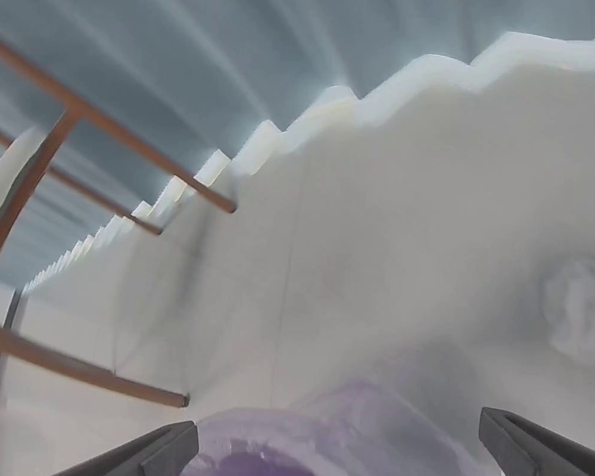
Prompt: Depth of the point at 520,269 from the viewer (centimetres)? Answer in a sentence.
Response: That's 30.2 centimetres.

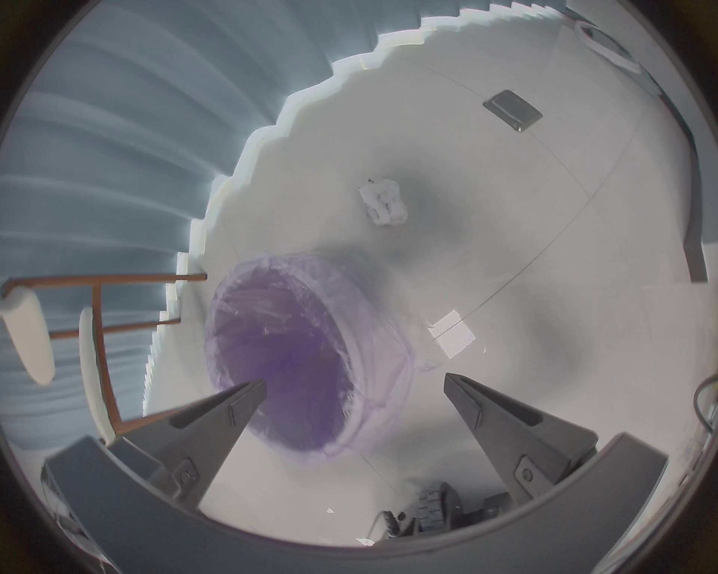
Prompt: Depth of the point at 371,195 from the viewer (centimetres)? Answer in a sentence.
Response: That's 30.7 centimetres.

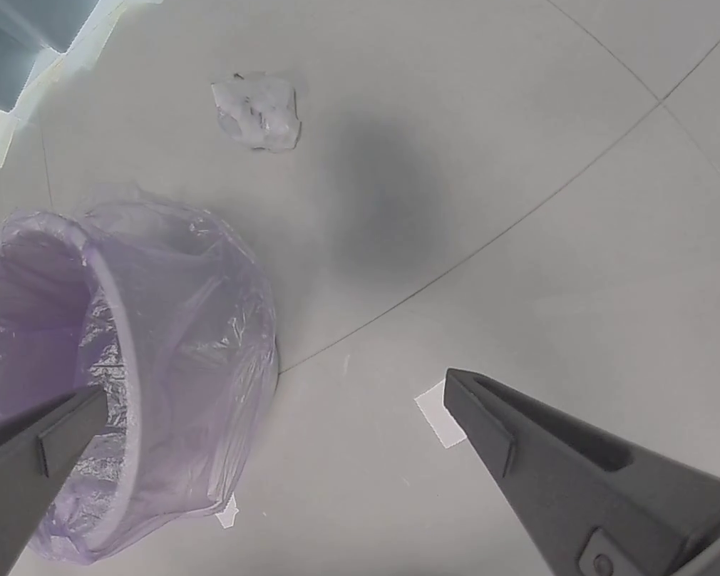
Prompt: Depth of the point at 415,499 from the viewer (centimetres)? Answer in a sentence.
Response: That's 35.5 centimetres.

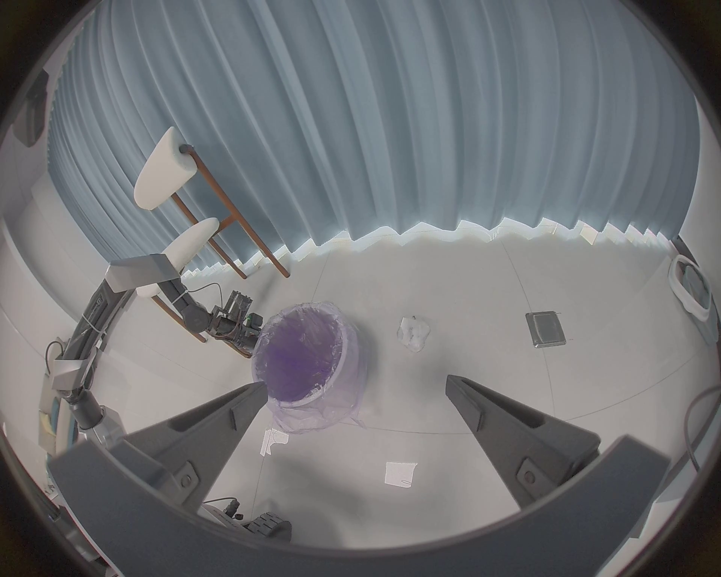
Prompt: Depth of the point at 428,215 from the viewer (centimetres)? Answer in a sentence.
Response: That's 80.4 centimetres.

